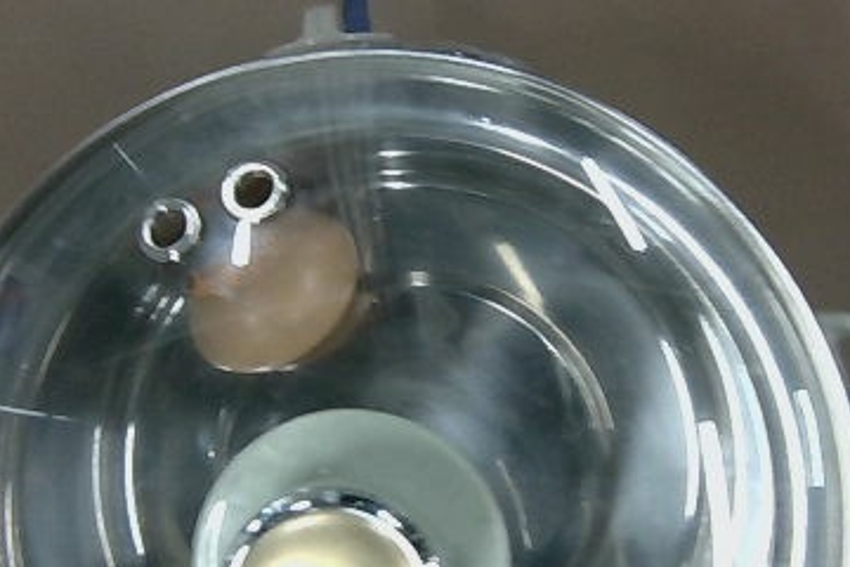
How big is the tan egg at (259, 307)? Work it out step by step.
Physical size ≈ 5.8 cm
Endpoints: (210, 363), (337, 223)
Size in the image = sqrt((337 - 210)^2 + (363 - 223)^2) = 189 px
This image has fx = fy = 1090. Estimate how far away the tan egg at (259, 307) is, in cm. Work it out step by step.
Distance = focal length * physical size / size in the image = 1090 * 5.8 / 189 = 33.4 cm
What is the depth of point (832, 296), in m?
0.40
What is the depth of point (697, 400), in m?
0.32
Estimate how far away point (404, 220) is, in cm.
33.6
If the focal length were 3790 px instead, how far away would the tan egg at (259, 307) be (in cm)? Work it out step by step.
Distance = focal length * physical size / size in the image = 3790 * 5.8 / 189 = 116.3 cm
